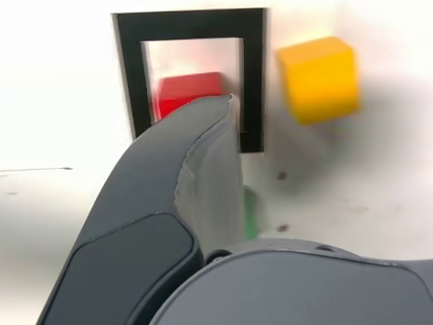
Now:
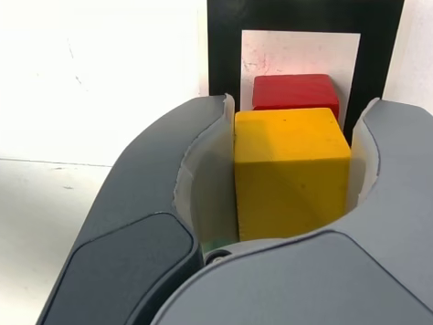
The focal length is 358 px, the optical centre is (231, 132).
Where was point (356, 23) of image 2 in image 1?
[235, 29]
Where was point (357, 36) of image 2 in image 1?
[239, 39]
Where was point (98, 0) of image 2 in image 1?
[21, 26]
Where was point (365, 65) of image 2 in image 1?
[248, 61]
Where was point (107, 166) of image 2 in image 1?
[46, 169]
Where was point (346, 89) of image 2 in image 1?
[237, 82]
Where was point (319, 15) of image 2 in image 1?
[204, 25]
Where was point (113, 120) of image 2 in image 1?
[47, 127]
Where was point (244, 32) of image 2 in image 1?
[147, 43]
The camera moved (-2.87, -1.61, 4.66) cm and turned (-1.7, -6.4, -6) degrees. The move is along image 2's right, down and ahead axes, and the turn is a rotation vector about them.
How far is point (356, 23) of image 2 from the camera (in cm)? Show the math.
Match in image 1: (235, 29)
Lens distortion: small
Without the rotation = (235, 29) rotated by (1.7, 6.4, 6) degrees = (287, 20)
Shift in x = 287 − 356 = -69 px
Pixels from centre = 287 − 231 = 56 px
Depth = (focal length × move right − pixels from centre × move ahead) ÷ shift = (358 × (-2.87) − 56 × 4.66) ÷ (-69) = (-1027.46 − 260.96) ÷ (-69) = -1288.42 ÷ (-69) = 18.7 cm
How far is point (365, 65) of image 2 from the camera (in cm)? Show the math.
Match in image 1: (248, 61)
Lens distortion: small
Without the rotation = (248, 61) rotated by (1.7, 6.4, 6) degrees = (297, 53)
Shift in x = 297 − 365 = -68 px
Pixels from centre = 297 − 231 = 66 px
Depth = (focal length × move right − pixels from centre × move ahead) ÷ shift = (358 × (-2.87) − 66 × 4.66) ÷ (-68) = (-1027.46 − 307.56) ÷ (-68) = -1335.02 ÷ (-68) = 19.6 cm
